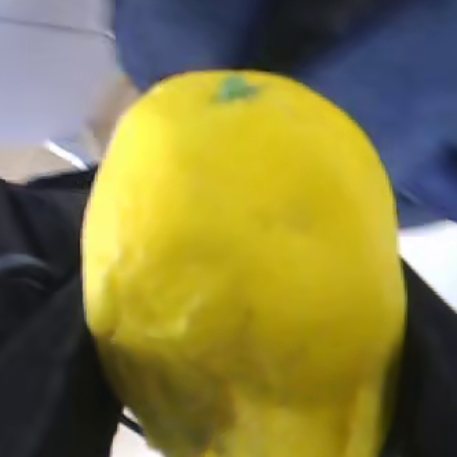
range to the yellow lemon from gripper tips: 41 millimeters
